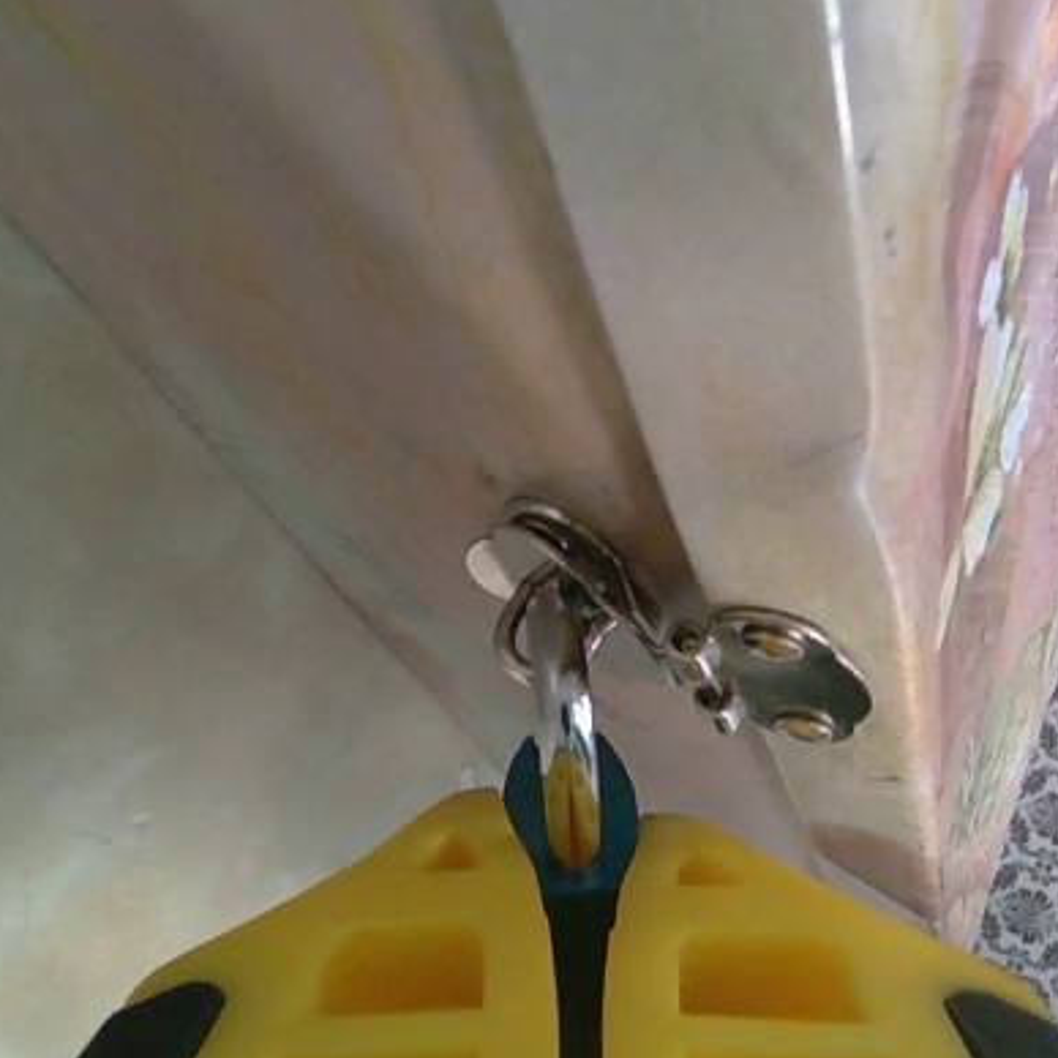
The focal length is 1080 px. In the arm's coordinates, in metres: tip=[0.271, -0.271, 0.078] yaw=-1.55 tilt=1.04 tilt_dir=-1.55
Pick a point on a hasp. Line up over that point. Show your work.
Hasp: pixel (781, 674)
Spot straight below the gripper: (114, 658)
Offset right in the image ~ 0.009 m
Offset up in the image ~ 0.020 m
Image right, in the arm's axes = (cos(yaw), sin(yaw)) = (cos(-1.55), sin(-1.55)) = (0.021, -1.000)
Image up, in the arm's axes = (-sin(yaw), cos(yaw)) = (1.000, 0.021)
Move = offset right * image right + offset up * image up = 0.009 * (0.021, -1.000) + 0.020 * (1.000, 0.021) = (0.020, -0.009) m
Target = tip + move = (0.271, -0.271) + (0.020, -0.009) = (0.291, -0.280) m
Distance to move = sqrt(0.020**2 + (-0.009)**2) = 0.022 m
Lined up before the move (within 0.02 m)? 0.022 >= 0.02, so no
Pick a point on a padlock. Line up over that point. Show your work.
Padlock: pixel (571, 811)
Spot straight below the gripper: (114, 658)
Offset right in the image ~ -0.007 m (as if seen from straight overhead; perspective puts the point's pixel right of the landing spot)
Offset up in the image ~ 0.013 m (as if seen from straight overhead; perspective puts the point's pixel below the landing spot)
Image right, in the arm's axes = (cos(yaw), sin(yaw)) = (cos(-1.55), sin(-1.55)) = (0.021, -1.000)
Image up, in the arm's axes = (-sin(yaw), cos(yaw)) = (1.000, 0.021)
Move = offset right * image right + offset up * image up = -0.007 * (0.021, -1.000) + 0.013 * (1.000, 0.021) = (0.013, 0.007) m
Target = tip + move = (0.271, -0.271) + (0.013, 0.007) = (0.284, -0.264) m
Distance to move = sqrt(0.013**2 + 0.007**2) = 0.015 m
Lined up before the move (within 0.02 m)? 0.015 < 0.02, so yes
